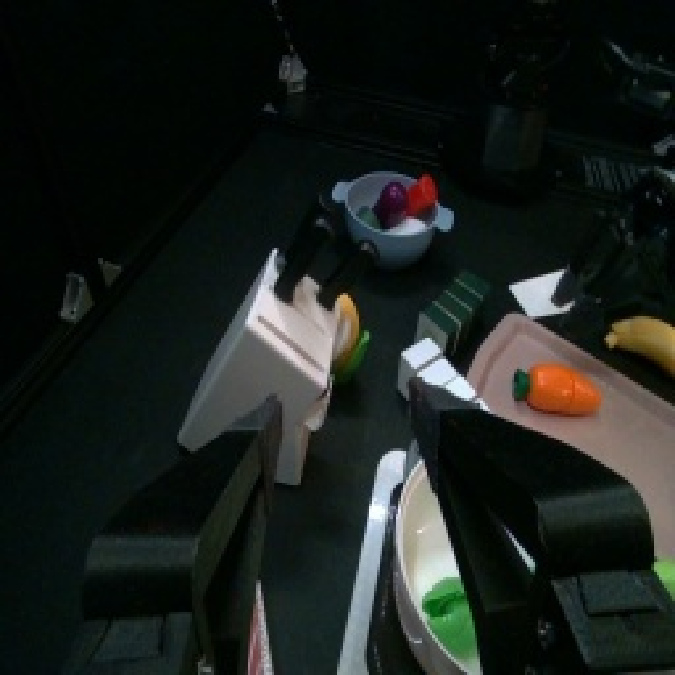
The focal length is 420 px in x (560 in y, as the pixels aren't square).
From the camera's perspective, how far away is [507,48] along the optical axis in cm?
63.1

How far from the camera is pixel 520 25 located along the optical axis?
2.013ft

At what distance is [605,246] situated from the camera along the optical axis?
378 mm

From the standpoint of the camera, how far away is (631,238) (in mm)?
375

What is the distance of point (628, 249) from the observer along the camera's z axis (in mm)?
373

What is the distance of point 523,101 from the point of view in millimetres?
648

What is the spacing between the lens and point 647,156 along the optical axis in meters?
0.79

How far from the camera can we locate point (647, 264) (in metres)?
0.37
